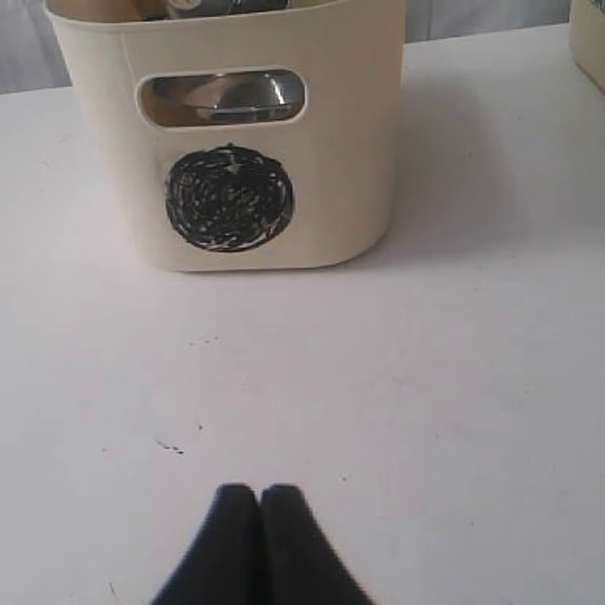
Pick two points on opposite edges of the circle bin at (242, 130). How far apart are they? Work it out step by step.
Real span ≈ 15.5 cm
Edge pixels: (92, 135), (395, 135)
Span in pixels = 395 − 92 = 303 px
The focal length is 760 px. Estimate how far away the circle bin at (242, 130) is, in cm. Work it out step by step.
Depth = focal length × real span ÷ span in pixels = 760 × 15.5 ÷ 303 = 38.9 cm
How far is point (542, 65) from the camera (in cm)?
61.0
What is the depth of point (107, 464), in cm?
32.8
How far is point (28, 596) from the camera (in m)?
0.281
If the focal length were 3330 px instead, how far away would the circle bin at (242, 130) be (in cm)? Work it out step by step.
Depth = focal length × real span ÷ span in pixels = 3330 × 15.5 ÷ 303 = 170.3 cm
